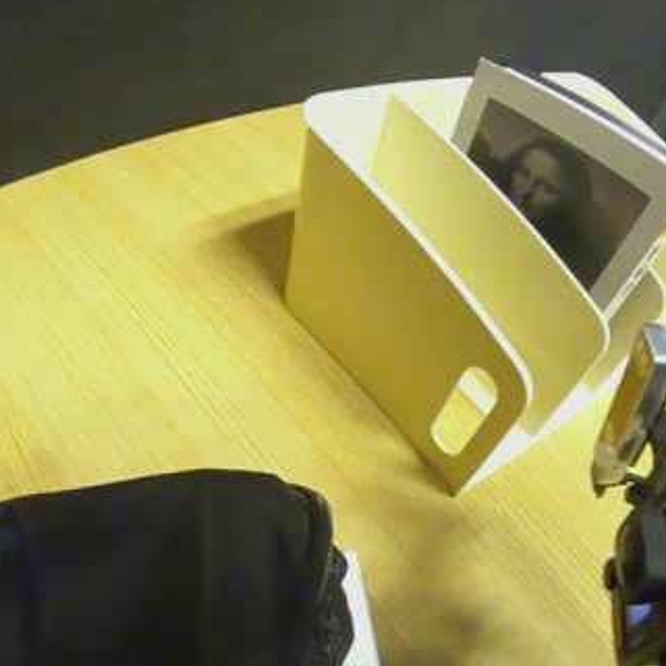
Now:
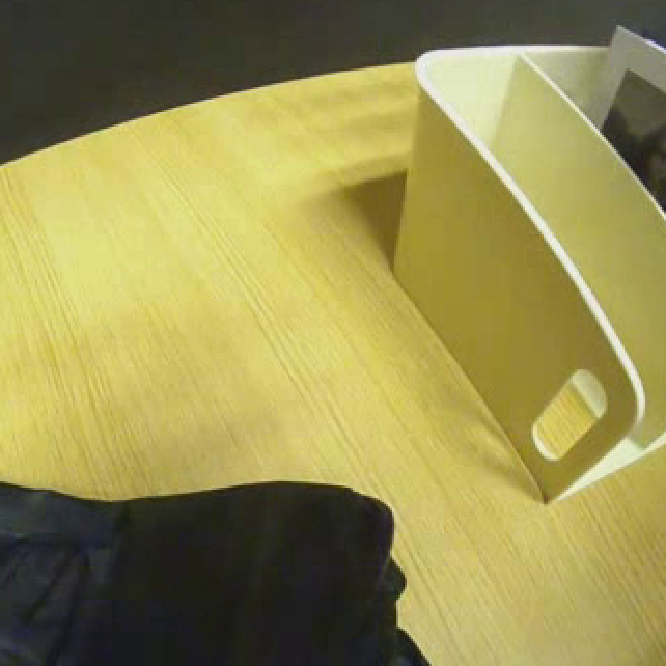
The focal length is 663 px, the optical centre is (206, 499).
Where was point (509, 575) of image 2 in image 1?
[431, 565]
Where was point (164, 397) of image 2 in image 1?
[86, 435]
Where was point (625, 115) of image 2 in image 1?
[488, 139]
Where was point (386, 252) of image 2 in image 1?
[276, 285]
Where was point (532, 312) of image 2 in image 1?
[420, 321]
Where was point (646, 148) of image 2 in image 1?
[508, 167]
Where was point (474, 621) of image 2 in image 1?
[406, 612]
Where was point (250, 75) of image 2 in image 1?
[132, 131]
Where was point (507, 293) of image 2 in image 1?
[396, 309]
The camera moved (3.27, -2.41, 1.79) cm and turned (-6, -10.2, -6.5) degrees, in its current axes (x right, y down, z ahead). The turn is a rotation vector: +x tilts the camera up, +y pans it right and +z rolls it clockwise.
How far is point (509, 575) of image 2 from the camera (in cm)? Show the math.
In image 1: (431, 565)
Lens distortion: too large to triangulate
Depth by eye: about 35.9 cm
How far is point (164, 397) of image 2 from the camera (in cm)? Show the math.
In image 1: (86, 435)
Lens distortion: too large to triangulate
Depth by eye: about 41.8 cm
